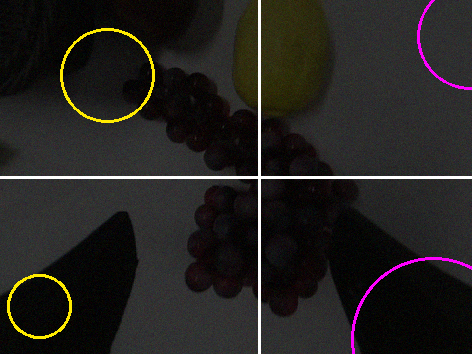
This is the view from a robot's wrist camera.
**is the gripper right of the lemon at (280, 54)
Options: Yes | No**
No

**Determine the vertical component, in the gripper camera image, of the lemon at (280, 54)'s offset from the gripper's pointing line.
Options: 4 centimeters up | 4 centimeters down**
4 centimeters up

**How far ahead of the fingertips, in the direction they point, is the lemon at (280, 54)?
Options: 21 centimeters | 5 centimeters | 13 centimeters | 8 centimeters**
13 centimeters

